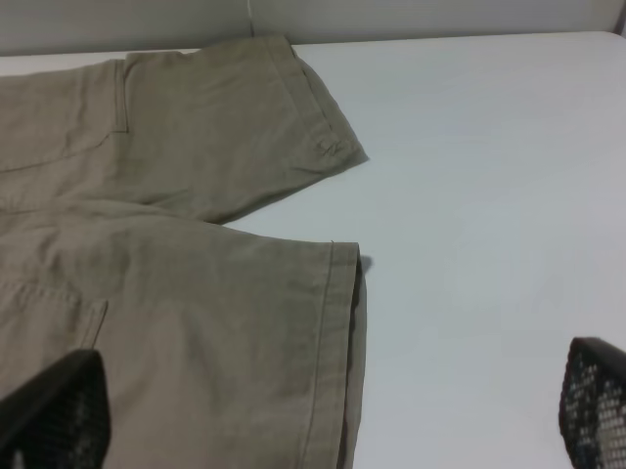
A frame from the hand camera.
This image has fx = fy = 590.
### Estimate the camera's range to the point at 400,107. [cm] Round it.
Close to 61 centimetres.

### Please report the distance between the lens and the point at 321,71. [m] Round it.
I'd estimate 0.65 metres.

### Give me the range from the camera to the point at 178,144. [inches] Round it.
I'd say 22 inches.

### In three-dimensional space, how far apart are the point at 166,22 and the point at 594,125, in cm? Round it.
Around 47 centimetres.

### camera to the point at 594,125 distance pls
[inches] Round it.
It's 23 inches away.

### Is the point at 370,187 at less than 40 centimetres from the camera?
no

